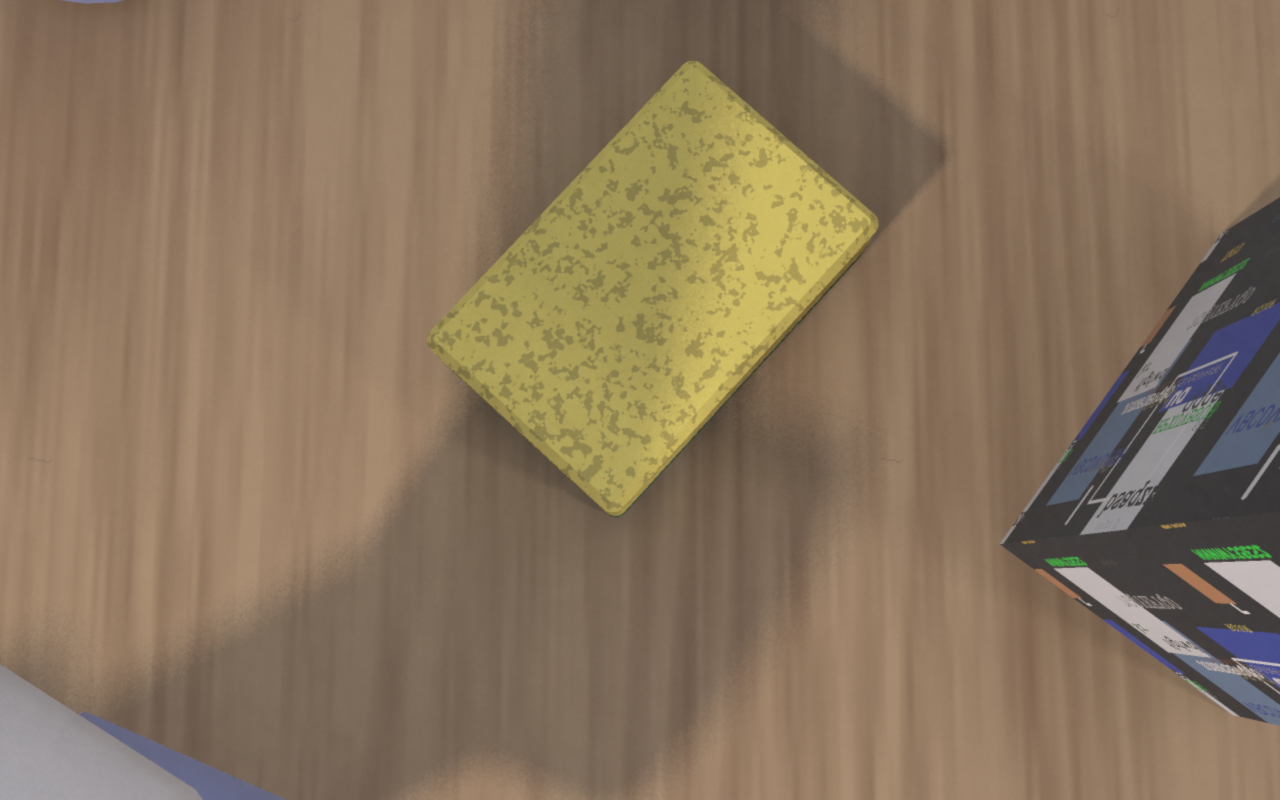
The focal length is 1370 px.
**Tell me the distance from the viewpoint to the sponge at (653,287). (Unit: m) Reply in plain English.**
The distance from the camera to the sponge at (653,287) is 0.295 metres.

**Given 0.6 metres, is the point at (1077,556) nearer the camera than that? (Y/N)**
Y

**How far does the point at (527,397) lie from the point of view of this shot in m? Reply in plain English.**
Along the camera's viewing axis, the point at (527,397) is 0.292 metres out.

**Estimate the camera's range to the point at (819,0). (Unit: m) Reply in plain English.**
Along the camera's viewing axis, the point at (819,0) is 0.330 metres out.

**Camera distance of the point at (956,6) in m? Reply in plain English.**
The point at (956,6) is at a depth of 0.330 metres.

